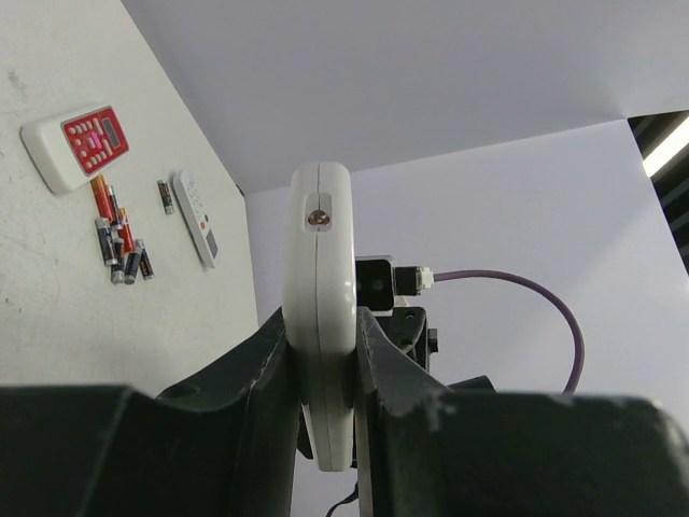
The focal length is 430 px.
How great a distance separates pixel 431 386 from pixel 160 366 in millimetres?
418

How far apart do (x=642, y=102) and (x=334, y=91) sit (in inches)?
27.73

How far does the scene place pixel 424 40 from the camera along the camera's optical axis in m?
0.670

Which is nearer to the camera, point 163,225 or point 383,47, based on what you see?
point 163,225

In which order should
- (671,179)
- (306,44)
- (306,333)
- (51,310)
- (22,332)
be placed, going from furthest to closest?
(671,179) > (306,44) > (51,310) > (22,332) > (306,333)

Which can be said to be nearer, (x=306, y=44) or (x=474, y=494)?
(x=474, y=494)

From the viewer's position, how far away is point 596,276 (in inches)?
33.75

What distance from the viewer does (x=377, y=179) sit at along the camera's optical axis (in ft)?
3.243

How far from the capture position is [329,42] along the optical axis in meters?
0.647

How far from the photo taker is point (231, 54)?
64.4 cm

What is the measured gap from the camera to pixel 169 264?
50.6 centimetres

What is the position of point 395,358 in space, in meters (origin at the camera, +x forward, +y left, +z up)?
(0.098, -0.012, -0.022)

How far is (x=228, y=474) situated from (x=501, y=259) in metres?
0.902

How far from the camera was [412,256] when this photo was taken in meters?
0.912

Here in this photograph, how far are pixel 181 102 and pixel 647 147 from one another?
2429 millimetres

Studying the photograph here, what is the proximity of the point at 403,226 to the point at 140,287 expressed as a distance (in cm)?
62.4

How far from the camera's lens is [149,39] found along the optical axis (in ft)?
1.979

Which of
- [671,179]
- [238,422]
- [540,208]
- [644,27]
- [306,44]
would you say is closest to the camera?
[238,422]

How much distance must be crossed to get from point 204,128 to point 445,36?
1.480 feet

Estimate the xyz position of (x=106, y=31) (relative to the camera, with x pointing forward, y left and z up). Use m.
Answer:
(0.460, 0.260, 0.254)

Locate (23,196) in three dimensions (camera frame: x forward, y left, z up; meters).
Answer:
(0.292, 0.223, 0.047)

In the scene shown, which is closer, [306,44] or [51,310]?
[51,310]

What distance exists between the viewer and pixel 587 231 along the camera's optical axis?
0.894m
